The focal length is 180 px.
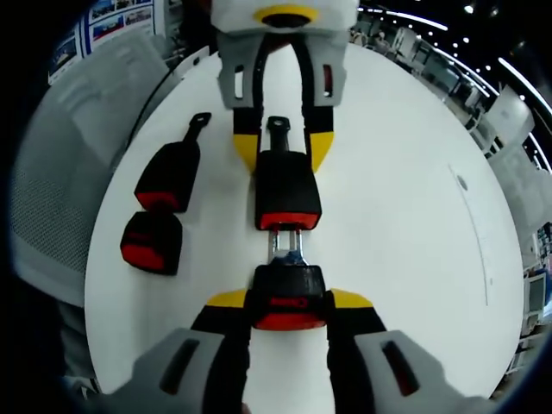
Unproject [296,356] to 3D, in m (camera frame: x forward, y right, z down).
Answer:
(0.107, 0.011, 0.113)

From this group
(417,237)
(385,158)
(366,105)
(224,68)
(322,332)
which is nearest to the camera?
(224,68)

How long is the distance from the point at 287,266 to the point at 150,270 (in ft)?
0.357

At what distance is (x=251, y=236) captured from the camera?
0.489 ft

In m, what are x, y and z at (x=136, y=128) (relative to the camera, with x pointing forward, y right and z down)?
(0.199, -0.229, -0.129)

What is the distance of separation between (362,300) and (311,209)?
7.4 centimetres

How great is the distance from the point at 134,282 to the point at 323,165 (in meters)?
0.226

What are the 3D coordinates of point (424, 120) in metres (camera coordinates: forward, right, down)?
(0.329, 0.380, -0.240)

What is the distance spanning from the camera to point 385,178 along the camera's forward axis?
19.8cm

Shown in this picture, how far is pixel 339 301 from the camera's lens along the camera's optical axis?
0.295 feet

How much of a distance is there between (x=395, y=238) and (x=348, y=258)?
63mm

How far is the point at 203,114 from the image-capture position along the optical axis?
21.2cm

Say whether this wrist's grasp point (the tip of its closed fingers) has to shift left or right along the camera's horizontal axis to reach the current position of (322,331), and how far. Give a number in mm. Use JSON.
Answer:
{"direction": "right", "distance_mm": 28}

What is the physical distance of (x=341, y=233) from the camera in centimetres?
15.9

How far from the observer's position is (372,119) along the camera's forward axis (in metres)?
0.261

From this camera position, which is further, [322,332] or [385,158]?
[385,158]

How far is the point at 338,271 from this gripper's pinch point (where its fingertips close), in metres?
0.048

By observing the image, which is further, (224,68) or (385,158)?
(385,158)

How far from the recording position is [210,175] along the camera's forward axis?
0.173m

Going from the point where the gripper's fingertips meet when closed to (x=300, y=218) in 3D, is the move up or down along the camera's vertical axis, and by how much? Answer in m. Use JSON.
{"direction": "up", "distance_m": 0.056}

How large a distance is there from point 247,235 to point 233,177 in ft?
0.205

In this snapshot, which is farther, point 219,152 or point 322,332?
point 219,152

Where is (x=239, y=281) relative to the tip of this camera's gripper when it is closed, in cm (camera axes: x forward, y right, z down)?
(0.6, -3.7, -0.7)

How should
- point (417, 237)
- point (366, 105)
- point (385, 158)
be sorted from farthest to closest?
point (366, 105) → point (385, 158) → point (417, 237)

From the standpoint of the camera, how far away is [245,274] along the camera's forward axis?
13.4cm

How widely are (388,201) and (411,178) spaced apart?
0.074m

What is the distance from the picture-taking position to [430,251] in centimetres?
15.9
